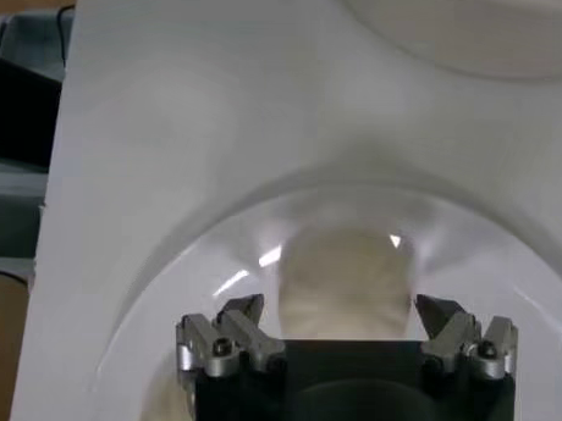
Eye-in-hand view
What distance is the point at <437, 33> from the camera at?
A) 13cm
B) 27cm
B)
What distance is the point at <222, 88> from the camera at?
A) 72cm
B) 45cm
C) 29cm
C)
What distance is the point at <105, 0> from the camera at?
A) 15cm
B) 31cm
B)
